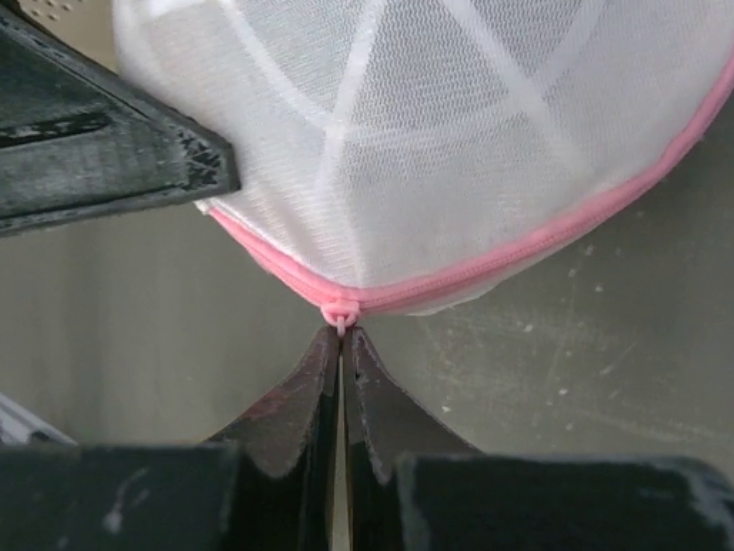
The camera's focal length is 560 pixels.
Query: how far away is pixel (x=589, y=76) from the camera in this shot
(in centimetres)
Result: 11.9 cm from the camera.
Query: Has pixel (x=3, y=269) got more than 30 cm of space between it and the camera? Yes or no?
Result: yes
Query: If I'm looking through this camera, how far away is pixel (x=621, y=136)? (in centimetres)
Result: Maybe 12.5 cm.
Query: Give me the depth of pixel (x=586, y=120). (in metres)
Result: Pixel (x=586, y=120) sits about 0.122 m away.
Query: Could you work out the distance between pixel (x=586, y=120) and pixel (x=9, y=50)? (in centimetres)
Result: It's about 13.9 cm.
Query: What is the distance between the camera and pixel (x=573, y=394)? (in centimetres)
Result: 22.2 cm or so.
